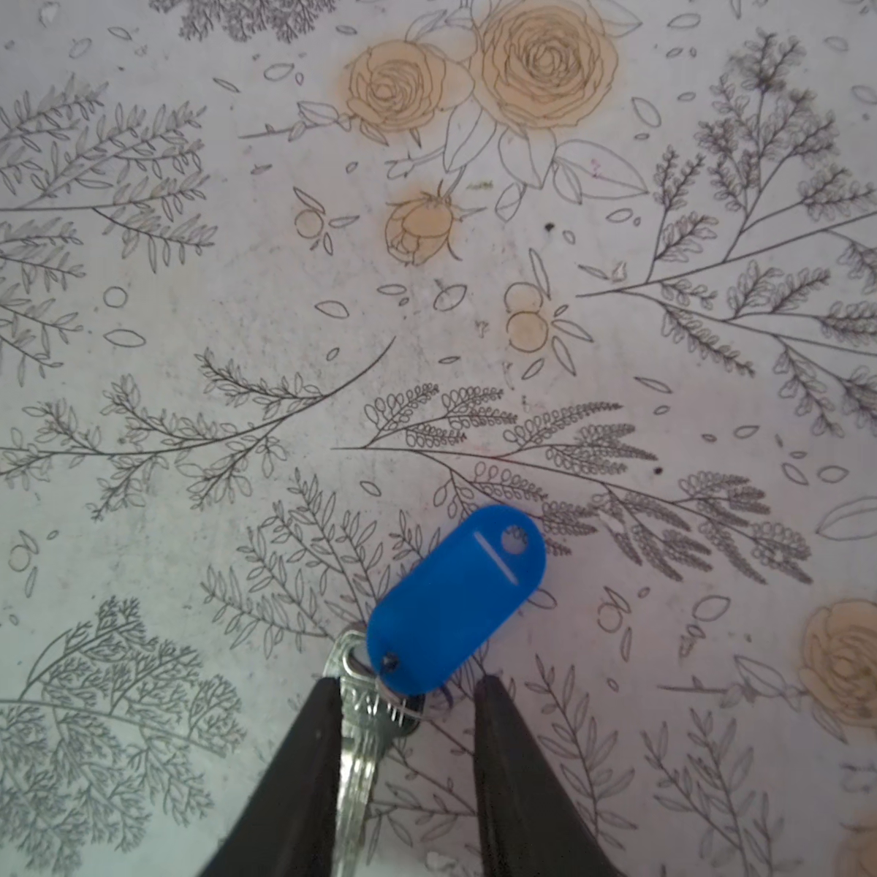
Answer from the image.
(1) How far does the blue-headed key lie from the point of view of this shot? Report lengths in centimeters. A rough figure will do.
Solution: Roughly 11 centimetres
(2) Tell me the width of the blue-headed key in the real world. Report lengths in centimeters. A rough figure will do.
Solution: Roughly 2 centimetres
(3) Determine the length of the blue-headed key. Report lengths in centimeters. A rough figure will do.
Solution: Roughly 5 centimetres
